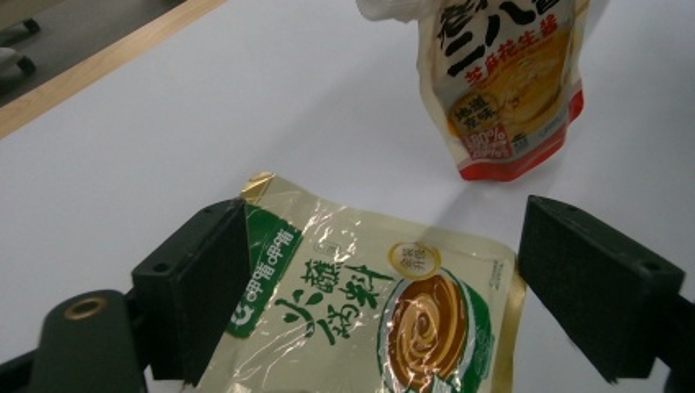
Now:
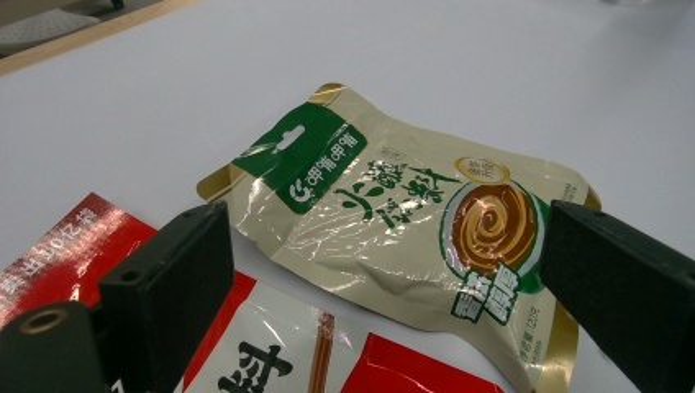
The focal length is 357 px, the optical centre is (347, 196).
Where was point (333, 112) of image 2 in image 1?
[265, 208]
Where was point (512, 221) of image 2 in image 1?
[444, 323]
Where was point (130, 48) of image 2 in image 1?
[45, 143]
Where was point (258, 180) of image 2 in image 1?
hidden
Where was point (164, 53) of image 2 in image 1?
[84, 145]
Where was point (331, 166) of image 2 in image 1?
[270, 272]
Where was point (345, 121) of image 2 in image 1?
[278, 217]
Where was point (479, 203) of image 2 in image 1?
[413, 304]
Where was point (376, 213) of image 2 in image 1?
[317, 325]
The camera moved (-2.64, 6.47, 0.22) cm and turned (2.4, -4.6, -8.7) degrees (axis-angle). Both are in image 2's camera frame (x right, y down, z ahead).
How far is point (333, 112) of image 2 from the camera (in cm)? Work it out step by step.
Same point in image 1: (265, 208)
Lens distortion: small
Without the rotation = (265, 208) rotated by (-2.4, 4.6, 8.7) degrees = (293, 212)
Parallax in y = 212 - 112 = 100 px
Pixels from centre = 212 - 196 = 16 px
Depth = (focal length * move down - pixels from centre * move ahead) / parallax = (357 * 6.47 - 16 * 0.22) / 100 = (2309.79 - 3.52) / 100 = 2306.27 / 100 = 23.1 cm
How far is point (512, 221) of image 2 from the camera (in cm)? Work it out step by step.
Same point in image 1: (444, 323)
Lens distortion: small
Without the rotation = (444, 323) rotated by (-2.4, 4.6, 8.7) degrees = (455, 359)
Parallax in y = 359 - 221 = 138 px
Pixels from centre = 359 - 196 = 163 px
Depth = (focal length * move down - pixels from centre * move ahead) / parallax = (357 * 6.47 - 163 * 0.22) / 138 = (2309.79 - 35.86) / 138 = 2273.93 / 138 = 16.5 cm
